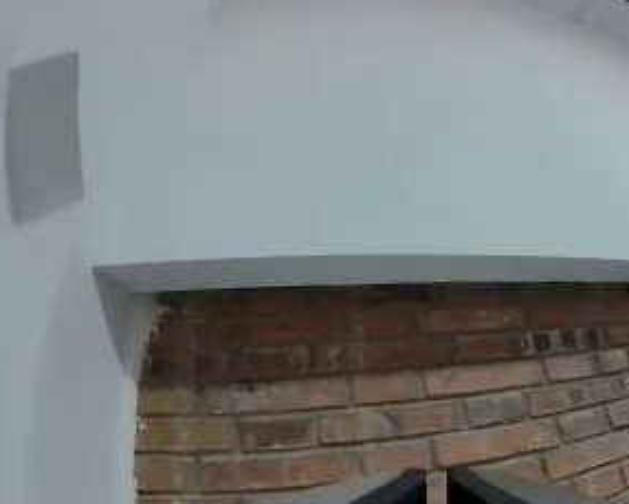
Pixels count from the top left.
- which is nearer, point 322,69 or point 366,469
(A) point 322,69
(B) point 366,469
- (B)
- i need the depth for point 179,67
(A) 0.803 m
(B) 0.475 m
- (A)
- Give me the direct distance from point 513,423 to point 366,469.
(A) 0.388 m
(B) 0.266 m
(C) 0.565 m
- (B)
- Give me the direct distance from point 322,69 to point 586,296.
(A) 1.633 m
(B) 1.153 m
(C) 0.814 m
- (C)
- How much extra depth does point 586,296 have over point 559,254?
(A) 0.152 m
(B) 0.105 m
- (B)
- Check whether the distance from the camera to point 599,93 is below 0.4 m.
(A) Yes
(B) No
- (B)
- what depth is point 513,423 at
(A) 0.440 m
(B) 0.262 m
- (A)
